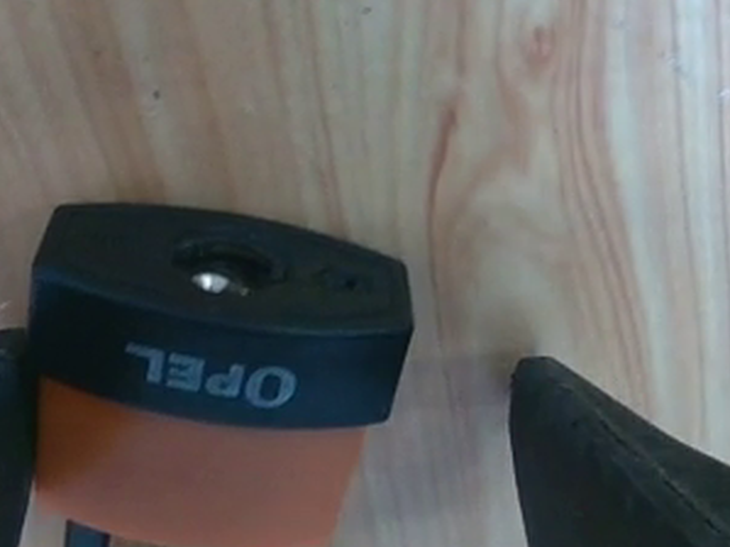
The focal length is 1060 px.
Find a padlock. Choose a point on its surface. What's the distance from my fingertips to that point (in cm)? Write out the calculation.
Where the fingertips would meet: pixel (274, 369), depth ≈ 14.9 cm
Padlock: pixel (220, 323), depth ≈ 12.1 cm
Ahead = object depth − fingertip depth = 12.1 − 14.9 = -2.8 cm
Right of the fingertips ≈ -0.6 cm
Down from the fingertips ≈ -0.9 cm
Distance = √(ahead² + right² + down²) = √((-2.8)² + (-0.6)² + (-0.9)²) = 3.0 cm
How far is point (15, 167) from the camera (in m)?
0.138
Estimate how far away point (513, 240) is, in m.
0.142
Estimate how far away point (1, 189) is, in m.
0.140
